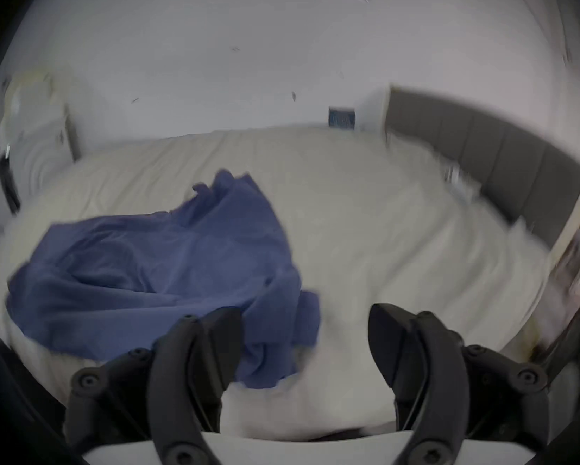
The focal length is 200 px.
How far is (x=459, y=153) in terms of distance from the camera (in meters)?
0.54

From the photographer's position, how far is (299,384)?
17.0 cm

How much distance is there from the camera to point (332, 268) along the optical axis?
0.29m

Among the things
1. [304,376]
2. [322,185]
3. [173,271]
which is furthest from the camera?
[322,185]

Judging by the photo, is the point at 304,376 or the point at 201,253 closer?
the point at 304,376

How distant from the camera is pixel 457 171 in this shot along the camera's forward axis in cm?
49.6

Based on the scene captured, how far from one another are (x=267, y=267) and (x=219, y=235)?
9.9 cm

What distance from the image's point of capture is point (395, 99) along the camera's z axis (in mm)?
891

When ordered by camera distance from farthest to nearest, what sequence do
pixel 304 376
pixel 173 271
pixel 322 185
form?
pixel 322 185 → pixel 173 271 → pixel 304 376

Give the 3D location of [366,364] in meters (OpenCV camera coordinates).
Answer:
(0.081, 0.149, 0.183)

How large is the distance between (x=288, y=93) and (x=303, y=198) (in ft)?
2.94

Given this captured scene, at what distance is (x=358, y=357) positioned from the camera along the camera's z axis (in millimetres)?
190

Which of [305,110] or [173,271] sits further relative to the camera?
[305,110]

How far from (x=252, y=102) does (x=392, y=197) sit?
0.95 meters

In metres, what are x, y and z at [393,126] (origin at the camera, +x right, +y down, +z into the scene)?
(0.595, -0.613, 0.943)

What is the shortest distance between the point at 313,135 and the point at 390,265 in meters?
0.75

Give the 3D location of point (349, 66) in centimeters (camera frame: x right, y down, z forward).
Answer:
(33.3, -98.0, 88.0)

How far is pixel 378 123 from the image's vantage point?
44.42 inches

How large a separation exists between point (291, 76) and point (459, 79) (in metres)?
1.37

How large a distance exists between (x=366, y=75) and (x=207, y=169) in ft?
3.69

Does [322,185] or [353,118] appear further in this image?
[353,118]

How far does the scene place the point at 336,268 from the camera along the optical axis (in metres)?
0.29

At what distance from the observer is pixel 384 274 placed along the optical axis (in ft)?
0.91
